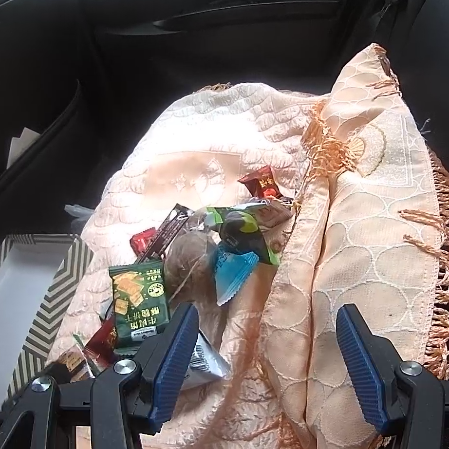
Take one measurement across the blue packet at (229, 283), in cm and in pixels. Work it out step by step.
Real span ≈ 3.9 cm
Edge pixels: (224, 304), (237, 254)
Apparent span = √((237 − 224)² + (304 − 254)²) = 52 px
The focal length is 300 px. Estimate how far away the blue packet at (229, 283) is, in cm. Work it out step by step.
Depth = focal length × real span ÷ apparent span = 300 × 3.9 ÷ 52 = 22.5 cm
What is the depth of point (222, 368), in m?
0.191
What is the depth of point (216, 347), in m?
0.235
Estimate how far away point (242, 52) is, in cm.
55.4
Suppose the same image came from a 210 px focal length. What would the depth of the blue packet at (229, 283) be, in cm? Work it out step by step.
Depth = focal length × real span ÷ apparent span = 210 × 3.9 ÷ 52 = 15.8 cm
